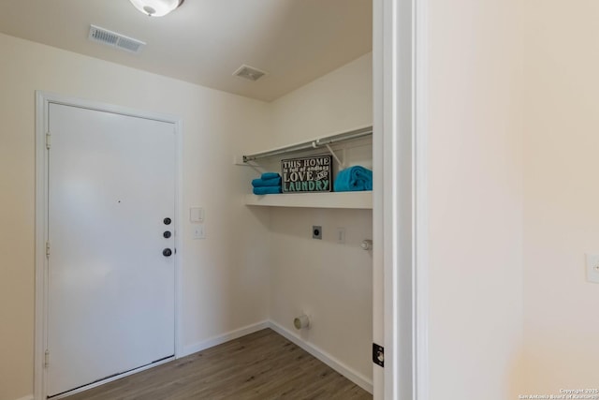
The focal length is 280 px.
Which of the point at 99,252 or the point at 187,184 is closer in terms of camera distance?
the point at 99,252

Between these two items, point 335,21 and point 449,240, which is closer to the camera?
point 449,240

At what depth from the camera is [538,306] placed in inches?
47.2

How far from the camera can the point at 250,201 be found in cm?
279

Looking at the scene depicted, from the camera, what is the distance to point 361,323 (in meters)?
2.08

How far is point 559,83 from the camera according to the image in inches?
45.4

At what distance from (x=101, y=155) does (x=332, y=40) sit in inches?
73.8

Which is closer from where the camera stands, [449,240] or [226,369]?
[449,240]

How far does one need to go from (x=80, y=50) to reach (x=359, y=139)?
81.2 inches

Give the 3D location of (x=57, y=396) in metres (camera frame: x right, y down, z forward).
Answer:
(-1.67, 1.36, 1.92)

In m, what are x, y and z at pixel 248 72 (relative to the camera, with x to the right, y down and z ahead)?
(-0.42, -1.05, 2.29)

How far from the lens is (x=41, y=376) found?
186 cm

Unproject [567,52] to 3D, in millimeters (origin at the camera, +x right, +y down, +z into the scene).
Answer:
(1095, -600, 1135)

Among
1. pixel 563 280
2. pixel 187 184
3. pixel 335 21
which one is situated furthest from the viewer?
pixel 187 184

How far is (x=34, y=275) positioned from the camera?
1.85 m

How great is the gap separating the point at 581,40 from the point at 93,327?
3.21m

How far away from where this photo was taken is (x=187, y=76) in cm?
237

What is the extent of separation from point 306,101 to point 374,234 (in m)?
2.10

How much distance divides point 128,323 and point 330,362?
1653 millimetres

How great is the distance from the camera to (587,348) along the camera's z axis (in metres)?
1.09

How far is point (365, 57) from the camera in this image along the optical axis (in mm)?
2049

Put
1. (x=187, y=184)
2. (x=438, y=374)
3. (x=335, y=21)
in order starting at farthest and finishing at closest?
(x=187, y=184) → (x=335, y=21) → (x=438, y=374)

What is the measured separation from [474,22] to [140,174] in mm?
2326
